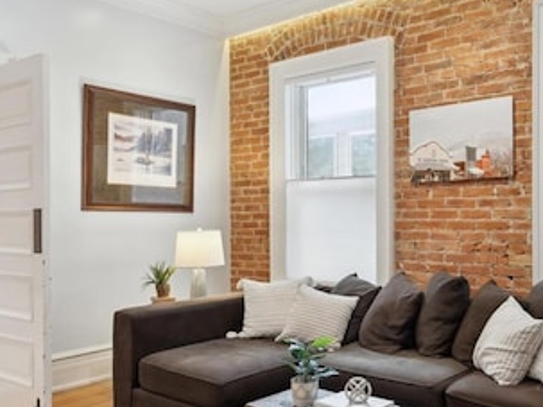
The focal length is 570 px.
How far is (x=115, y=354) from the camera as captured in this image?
3.62 metres

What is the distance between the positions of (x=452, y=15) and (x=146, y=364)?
9.83 feet

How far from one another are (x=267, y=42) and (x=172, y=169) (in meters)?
1.40

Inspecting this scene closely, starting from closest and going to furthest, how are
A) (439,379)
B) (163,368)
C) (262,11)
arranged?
(439,379), (163,368), (262,11)

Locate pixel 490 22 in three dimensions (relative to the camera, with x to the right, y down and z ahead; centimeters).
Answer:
(145, -120, 365)

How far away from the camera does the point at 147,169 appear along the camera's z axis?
16.3 feet

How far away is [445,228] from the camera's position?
12.5 ft

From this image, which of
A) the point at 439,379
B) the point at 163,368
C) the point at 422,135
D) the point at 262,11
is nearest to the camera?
the point at 439,379

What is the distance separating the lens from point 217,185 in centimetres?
545

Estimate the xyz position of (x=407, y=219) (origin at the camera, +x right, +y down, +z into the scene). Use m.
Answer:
(0.99, 0.12, 4.05)

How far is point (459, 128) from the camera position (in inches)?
148

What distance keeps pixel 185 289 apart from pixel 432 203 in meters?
2.38

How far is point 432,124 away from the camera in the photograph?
3903mm

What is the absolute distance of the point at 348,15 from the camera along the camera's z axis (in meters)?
4.52

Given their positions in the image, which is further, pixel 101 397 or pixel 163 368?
pixel 101 397

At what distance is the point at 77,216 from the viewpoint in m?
4.59

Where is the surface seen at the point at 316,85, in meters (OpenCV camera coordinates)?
(0.40, -1.00, 4.89)

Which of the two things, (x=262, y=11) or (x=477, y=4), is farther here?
(x=262, y=11)

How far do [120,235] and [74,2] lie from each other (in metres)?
1.80

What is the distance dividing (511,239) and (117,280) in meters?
3.05

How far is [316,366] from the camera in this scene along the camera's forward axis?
2565 millimetres

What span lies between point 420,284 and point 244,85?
2.53 metres
